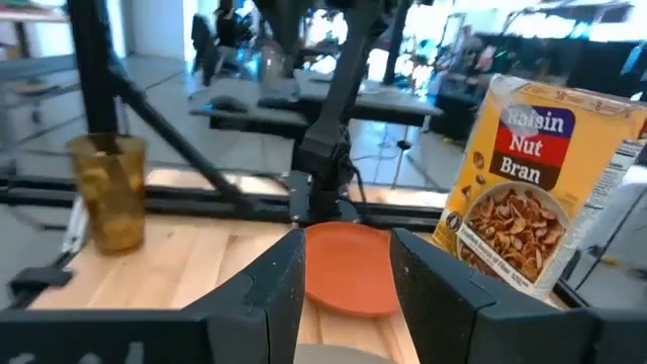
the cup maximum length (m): 0.169
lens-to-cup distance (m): 0.421
